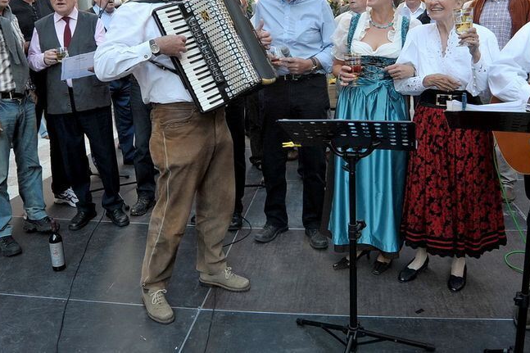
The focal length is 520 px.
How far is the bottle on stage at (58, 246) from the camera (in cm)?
390.6
